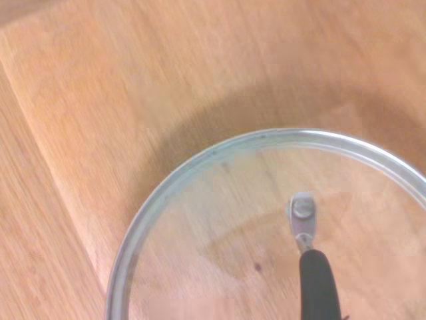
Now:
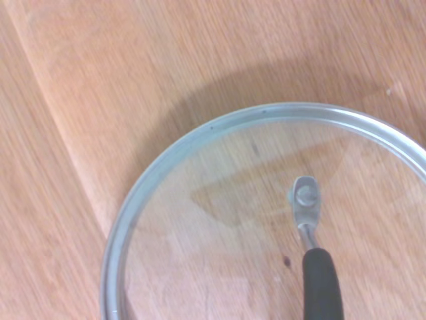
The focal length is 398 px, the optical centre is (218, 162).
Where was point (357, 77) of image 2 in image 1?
[310, 98]
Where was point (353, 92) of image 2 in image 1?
[308, 111]
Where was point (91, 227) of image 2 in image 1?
[73, 242]
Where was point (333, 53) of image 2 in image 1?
[288, 77]
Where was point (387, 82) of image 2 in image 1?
[337, 101]
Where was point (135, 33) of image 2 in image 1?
[111, 64]
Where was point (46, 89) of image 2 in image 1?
[29, 115]
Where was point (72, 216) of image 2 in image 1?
[55, 233]
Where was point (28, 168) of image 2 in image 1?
[13, 189]
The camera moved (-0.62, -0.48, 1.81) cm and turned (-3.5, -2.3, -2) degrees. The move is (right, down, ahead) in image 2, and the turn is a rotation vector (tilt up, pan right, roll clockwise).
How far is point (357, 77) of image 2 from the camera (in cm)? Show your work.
Match in image 1: (310, 98)
Lens distortion: small
Without the rotation = (310, 98) rotated by (3.5, 2.3, 2) degrees = (331, 76)
Disparity in x = 331 - 357 = -26 px
Pixels from centre = 331 - 218 = 113 px
Depth = (focal length × move right - pixels from centre × move ahead) / disparity = (398 × (-0.62) - 113 × 1.81) / (-26) = (-246.76 - 204.53) / (-26) = -451.29 / (-26) = 17.4 cm
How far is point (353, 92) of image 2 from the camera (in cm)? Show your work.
Match in image 1: (308, 111)
Lens distortion: small
Without the rotation = (308, 111) rotated by (3.5, 2.3, 2) degrees = (328, 89)
Disparity in x = 328 - 353 = -25 px
Pixels from centre = 328 - 218 = 110 px
Depth = (focal length × move right - pixels from centre × move ahead) / disparity = (398 × (-0.62) - 110 × 1.81) / (-25) = (-246.76 - 199.1) / (-25) = -445.86 / (-25) = 17.8 cm
